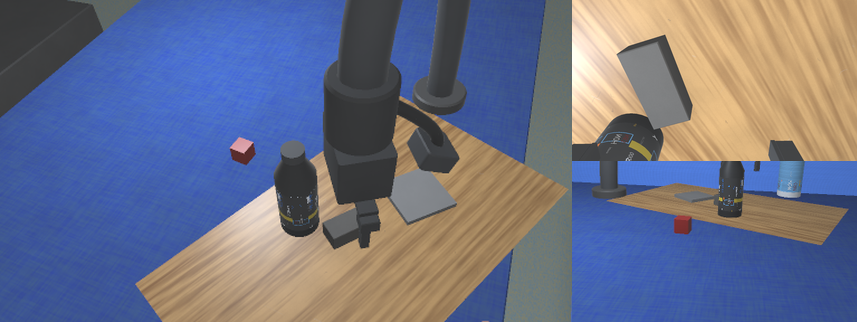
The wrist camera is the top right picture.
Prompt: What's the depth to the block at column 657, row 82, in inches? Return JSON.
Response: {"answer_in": 6.3}

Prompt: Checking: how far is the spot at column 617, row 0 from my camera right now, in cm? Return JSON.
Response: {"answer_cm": 16.1}

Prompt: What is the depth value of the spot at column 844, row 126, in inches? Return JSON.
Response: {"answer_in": 8.2}

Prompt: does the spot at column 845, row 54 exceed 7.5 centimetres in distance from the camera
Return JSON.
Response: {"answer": true}

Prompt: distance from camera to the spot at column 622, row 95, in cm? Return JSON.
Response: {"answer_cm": 19.3}

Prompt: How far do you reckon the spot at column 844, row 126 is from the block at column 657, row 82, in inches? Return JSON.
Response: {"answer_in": 7.1}

